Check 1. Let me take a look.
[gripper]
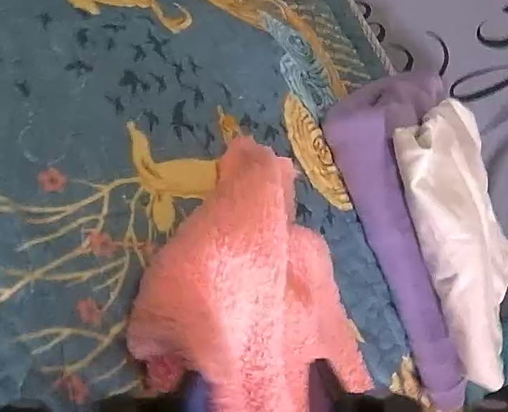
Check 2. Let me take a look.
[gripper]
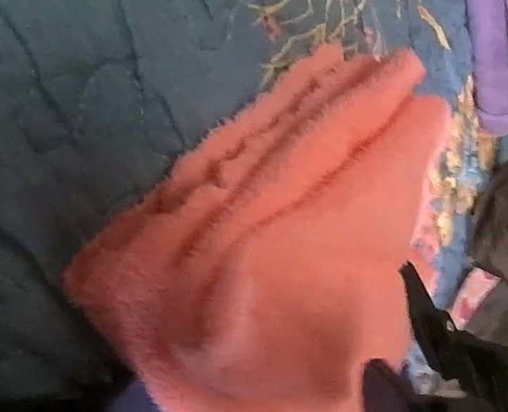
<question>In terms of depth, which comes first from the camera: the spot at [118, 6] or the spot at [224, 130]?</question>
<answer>The spot at [118, 6].</answer>
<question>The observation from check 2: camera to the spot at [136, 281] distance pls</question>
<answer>About 13.3 cm.</answer>
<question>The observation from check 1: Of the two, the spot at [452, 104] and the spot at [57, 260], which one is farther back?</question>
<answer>The spot at [452, 104].</answer>
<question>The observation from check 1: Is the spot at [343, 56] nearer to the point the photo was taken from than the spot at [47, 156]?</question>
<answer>No.</answer>
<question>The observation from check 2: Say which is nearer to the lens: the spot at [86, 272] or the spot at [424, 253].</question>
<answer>The spot at [86, 272].</answer>
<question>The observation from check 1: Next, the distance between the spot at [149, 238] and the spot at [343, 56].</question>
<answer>About 35.1 cm.</answer>
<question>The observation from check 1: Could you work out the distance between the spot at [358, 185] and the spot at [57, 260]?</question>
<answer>About 25.5 cm.</answer>
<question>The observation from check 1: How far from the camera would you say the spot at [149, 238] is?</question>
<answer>About 21.6 cm.</answer>
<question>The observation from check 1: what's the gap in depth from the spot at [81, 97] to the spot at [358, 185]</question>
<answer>About 16.8 cm.</answer>
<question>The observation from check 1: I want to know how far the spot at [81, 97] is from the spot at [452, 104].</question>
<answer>About 38.9 cm.</answer>
